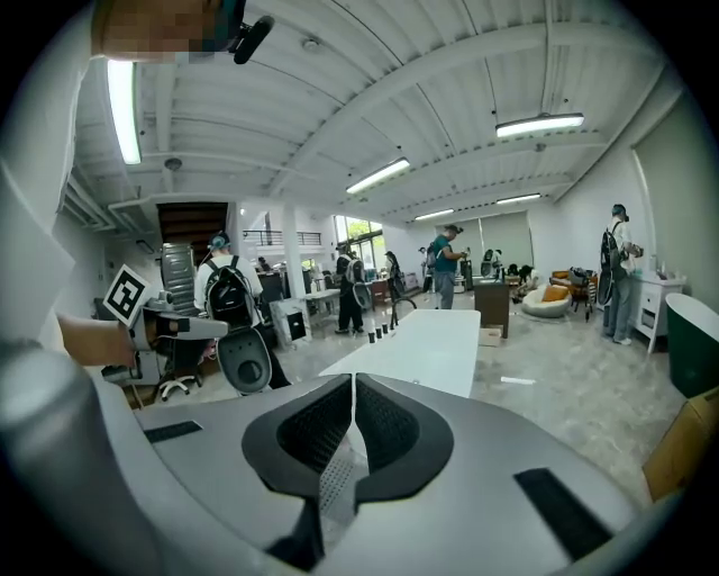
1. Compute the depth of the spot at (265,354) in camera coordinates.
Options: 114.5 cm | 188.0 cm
114.5 cm
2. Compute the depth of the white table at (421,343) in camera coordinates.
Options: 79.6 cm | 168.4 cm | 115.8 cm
115.8 cm
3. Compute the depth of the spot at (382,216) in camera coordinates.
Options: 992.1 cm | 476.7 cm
476.7 cm
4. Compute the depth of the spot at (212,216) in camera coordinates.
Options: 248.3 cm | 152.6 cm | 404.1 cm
248.3 cm
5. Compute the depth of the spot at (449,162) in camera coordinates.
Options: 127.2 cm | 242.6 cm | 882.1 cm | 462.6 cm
242.6 cm
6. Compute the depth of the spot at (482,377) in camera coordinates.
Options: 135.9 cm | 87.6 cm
135.9 cm
